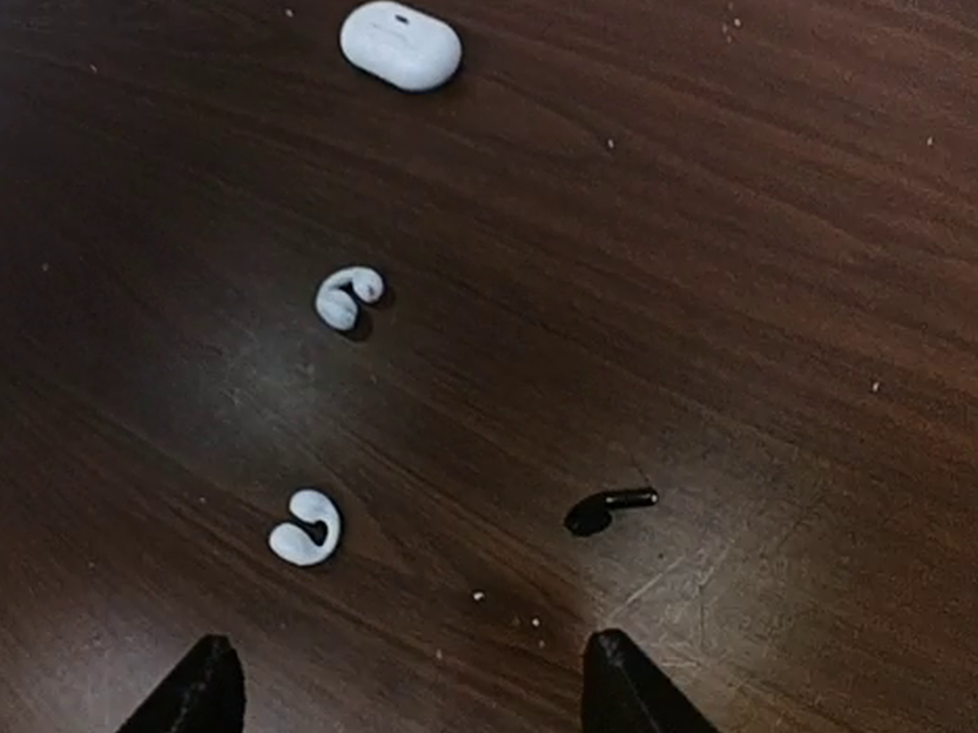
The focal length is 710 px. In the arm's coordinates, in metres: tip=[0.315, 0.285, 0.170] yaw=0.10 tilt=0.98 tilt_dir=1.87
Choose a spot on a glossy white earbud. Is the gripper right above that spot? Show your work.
Glossy white earbud: at (294, 547)
Spot straight below the gripper: (537, 672)
Offset right in the picture ≈ -0.082 m
Offset up in the picture ≈ 0.046 m
Picture right, in the arm's axes = (cos(yaw), sin(yaw)) = (cos(0.10), sin(0.10)) = (0.995, 0.100)
Picture up, in the arm's axes = (-sin(yaw), cos(yaw)) = (-0.100, 0.995)
Move = offset right × picture right + offset up × picture up = -0.082 × (0.995, 0.100) + 0.046 × (-0.100, 0.995) = (-0.086, 0.038) m
New position = tip + move = (0.315, 0.285) + (-0.086, 0.038) = (0.229, 0.323) m
Distance to move = √((-0.086)² + 0.038²) = 0.094 m
Lined up (within 0.02 m)? 0.094 ≥ 0.02, so no
